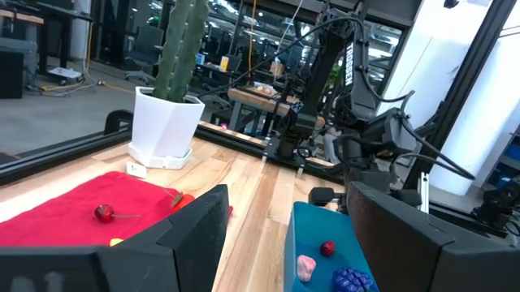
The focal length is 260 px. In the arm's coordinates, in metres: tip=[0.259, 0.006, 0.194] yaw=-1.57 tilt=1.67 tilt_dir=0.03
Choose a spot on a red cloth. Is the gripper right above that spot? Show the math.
Red cloth: pixel (60, 223)
Where the gripper would land: below the image
Gap right in the image ≈ -0.211 m
Gap up in the image ≈ 0.187 m
Image right, in the arm's axes = (cos(yaw), sin(yaw)) = (cos(-1.57), sin(-1.57)) = (0.001, -1.000)
Image up, in the arm's axes = (-sin(yaw), cos(yaw)) = (1.000, 0.001)
Move = gap right × image right + gap up × image up = -0.211 × (0.001, -1.000) + 0.187 × (1.000, 0.001) = (0.187, 0.211) m
Target = tip + move = (0.259, 0.006) + (0.187, 0.211) = (0.446, 0.217) m
Length of the move = √(0.187² + 0.211²) = 0.282 m
Lined up (within 0.02 m)? 0.282 ≥ 0.02, so no
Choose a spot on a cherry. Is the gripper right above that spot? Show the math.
Cherry: pixel (327, 246)
Where the gripper would land: below the image
Gap right in the image ≈ 0.153 m
Gap up in the image ≈ 0.267 m
Image right, in the arm's axes = (cos(yaw), sin(yaw)) = (cos(-1.57), sin(-1.57)) = (0.001, -1.000)
Image up, in the arm's axes = (-sin(yaw), cos(yaw)) = (1.000, 0.001)
Move = gap right × image right + gap up × image up = 0.153 × (0.001, -1.000) + 0.267 × (1.000, 0.001) = (0.267, -0.153) m
Target = tip + move = (0.259, 0.006) + (0.267, -0.153) = (0.526, -0.147) m
Length of the move = √(0.267² + (-0.153)²) = 0.308 m
Lined up (within 0.02 m)? 0.308 ≥ 0.02, so no
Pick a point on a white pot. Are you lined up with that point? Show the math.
White pot: pixel (166, 120)
Where the gripper would land: below the image
Gap right in the image ≈ -0.177 m
Gap up in the image ≈ 0.397 m
Image right, in the arm's axes = (cos(yaw), sin(yaw)) = (cos(-1.57), sin(-1.57)) = (0.001, -1.000)
Image up, in the arm's axes = (-sin(yaw), cos(yaw)) = (1.000, 0.001)
Move = gap right × image right + gap up × image up = -0.177 × (0.001, -1.000) + 0.397 × (1.000, 0.001) = (0.397, 0.177) m
Target = tip + move = (0.259, 0.006) + (0.397, 0.177) = (0.656, 0.183) m
Length of the move = √(0.397² + 0.177²) = 0.435 m
Lined up (within 0.02 m)? 0.435 ≥ 0.02, so no
